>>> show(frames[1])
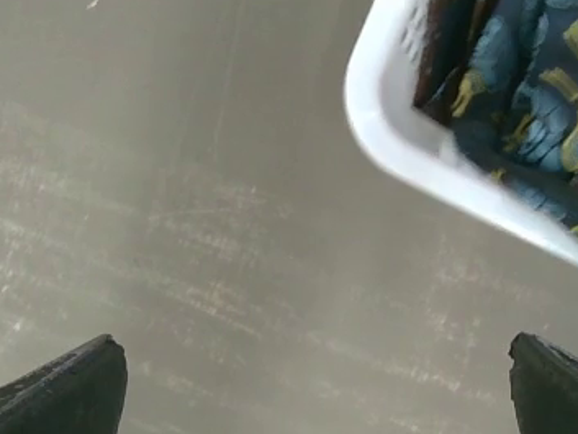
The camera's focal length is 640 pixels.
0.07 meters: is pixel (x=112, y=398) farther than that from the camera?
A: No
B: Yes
B
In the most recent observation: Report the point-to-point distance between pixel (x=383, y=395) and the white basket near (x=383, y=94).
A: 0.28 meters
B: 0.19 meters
B
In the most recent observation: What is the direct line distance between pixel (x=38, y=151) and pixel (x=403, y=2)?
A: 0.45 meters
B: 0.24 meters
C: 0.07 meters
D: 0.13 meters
B
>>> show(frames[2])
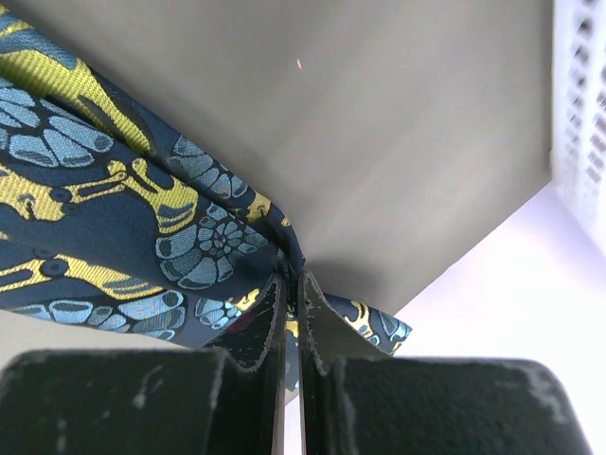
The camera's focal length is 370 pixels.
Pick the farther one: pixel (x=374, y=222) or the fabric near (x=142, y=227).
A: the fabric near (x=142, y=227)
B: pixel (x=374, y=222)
B
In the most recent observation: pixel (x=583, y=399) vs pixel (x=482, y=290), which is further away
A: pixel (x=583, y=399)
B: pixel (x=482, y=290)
B
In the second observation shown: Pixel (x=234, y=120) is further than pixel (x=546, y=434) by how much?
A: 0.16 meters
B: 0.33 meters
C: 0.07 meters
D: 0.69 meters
C
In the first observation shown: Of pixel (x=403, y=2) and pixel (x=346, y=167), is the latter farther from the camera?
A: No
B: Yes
B
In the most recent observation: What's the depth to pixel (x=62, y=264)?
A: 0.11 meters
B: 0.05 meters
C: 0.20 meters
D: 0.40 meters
A
